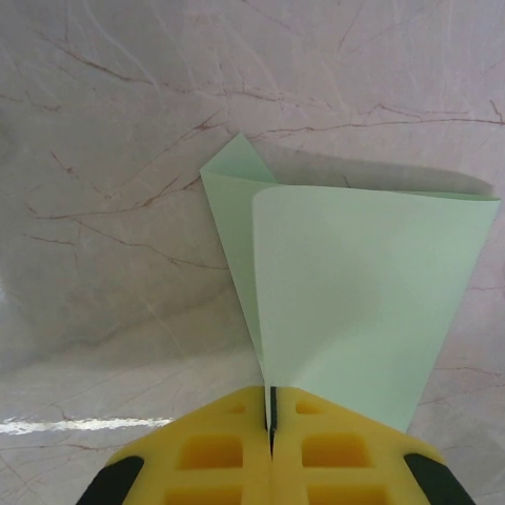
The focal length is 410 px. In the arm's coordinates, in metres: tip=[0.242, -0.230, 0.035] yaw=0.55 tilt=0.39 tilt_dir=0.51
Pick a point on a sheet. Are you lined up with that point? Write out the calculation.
Sheet: pixel (359, 296)
Where the gripper would land: (243, 356)
Offset right in the picture ≈ 0.033 m
Offset up in the picture ≈ 0.012 m
Picture right, in the arm's axes = (cos(yaw), sin(yaw)) = (cos(0.55), sin(0.55)) = (0.853, 0.523)
Picture up, in the arm's axes = (-sin(yaw), cos(yaw)) = (-0.523, 0.853)
Move = offset right · picture right + offset up · picture up = 0.033 · (0.853, 0.523) + 0.012 · (-0.523, 0.853) = (0.022, 0.027) m
Target = tip + move = (0.242, -0.230) + (0.022, 0.027) = (0.264, -0.203) m
Length of the move = √(0.022² + 0.027²) = 0.035 m
Lined up (within 0.02 m)? 0.035 ≥ 0.02, so no
